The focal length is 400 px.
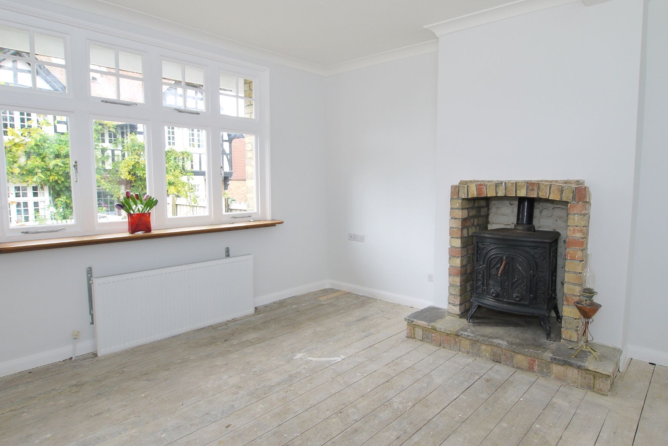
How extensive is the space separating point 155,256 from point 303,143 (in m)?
2.13

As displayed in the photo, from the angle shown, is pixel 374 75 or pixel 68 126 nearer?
pixel 68 126

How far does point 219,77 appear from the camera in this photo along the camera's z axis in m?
4.06

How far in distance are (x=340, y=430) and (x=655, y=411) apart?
186 centimetres

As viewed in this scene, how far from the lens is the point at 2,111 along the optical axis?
293 centimetres

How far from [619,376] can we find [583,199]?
1.25 m

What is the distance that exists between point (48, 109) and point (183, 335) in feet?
6.87

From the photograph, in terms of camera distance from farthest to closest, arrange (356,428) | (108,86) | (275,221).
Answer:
(275,221) → (108,86) → (356,428)

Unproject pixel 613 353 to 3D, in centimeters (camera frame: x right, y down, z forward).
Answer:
(190, 89, 263)

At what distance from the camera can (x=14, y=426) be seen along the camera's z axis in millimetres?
2324

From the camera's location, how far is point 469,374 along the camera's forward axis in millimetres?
2762

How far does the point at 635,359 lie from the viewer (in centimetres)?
292

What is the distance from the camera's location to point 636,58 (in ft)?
8.44

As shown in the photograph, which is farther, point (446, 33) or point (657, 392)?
point (446, 33)

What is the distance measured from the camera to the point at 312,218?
196 inches

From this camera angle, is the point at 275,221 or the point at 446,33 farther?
the point at 275,221

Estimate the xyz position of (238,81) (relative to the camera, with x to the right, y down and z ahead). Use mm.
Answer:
(-1003, -1490, 4221)

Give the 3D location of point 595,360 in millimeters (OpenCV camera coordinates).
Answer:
(1707, 901, 2530)

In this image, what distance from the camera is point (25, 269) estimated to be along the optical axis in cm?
299

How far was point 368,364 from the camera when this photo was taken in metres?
2.96

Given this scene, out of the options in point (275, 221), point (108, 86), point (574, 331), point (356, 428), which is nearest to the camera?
point (356, 428)

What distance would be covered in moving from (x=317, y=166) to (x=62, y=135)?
2.63 m

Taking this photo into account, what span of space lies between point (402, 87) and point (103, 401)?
12.3 feet
